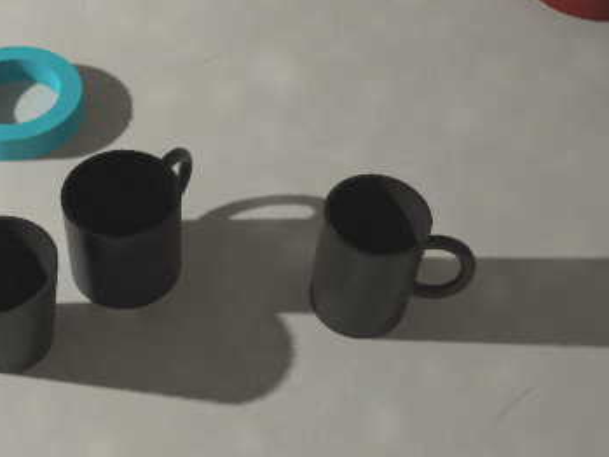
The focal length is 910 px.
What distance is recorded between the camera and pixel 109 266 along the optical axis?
59.1cm

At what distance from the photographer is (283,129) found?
29.65 inches

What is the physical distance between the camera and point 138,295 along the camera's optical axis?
0.621 m

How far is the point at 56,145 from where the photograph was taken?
0.713 metres

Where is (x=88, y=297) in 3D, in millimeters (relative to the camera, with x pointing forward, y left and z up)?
(631, 149, -47)

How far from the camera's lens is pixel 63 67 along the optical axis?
2.427 feet

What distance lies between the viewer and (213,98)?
0.768 m

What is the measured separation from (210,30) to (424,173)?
244 millimetres

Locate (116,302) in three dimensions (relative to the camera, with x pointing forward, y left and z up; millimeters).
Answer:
(623, 128, -50)

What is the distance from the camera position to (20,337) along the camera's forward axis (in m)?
0.552

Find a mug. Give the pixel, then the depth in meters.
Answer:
(124, 210), 0.664 meters

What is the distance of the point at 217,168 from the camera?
28.32 inches
